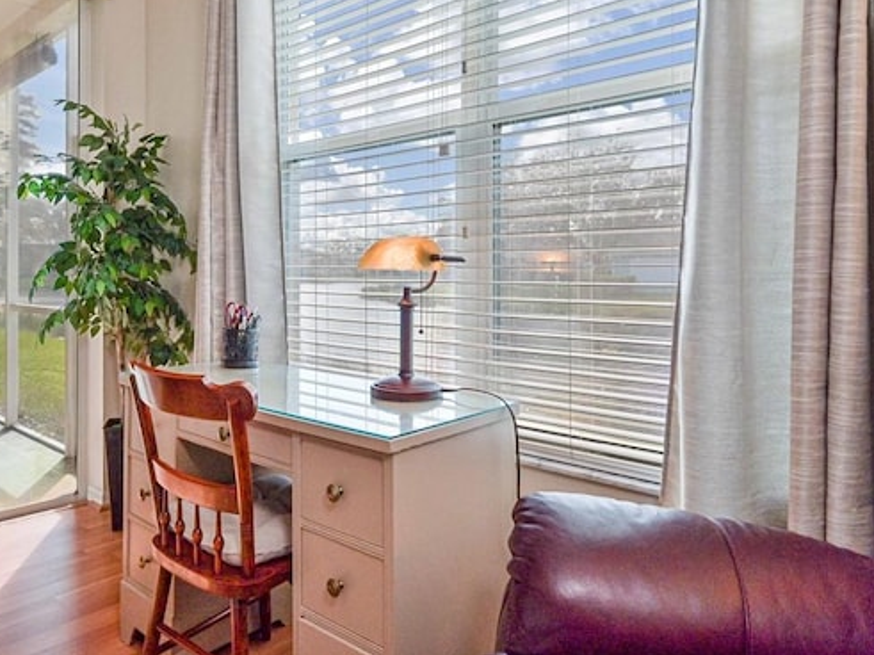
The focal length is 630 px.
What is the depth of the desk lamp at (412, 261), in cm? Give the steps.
Edges: (409, 235), (409, 402)
Physical size ≈ 40.2 cm
Size in pixels = 402 − 235 = 167 px
Distance = focal length × physical size / size in pixels = 630 × 40.2 / 167 = 151.7 cm
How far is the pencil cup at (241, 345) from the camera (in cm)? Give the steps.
Edges: (236, 327), (236, 368)
Physical size ≈ 13.0 cm
Size in pixels = 368 − 327 = 41 px
Distance = focal length × physical size / size in pixels = 630 × 13.0 / 41 = 199.8 cm
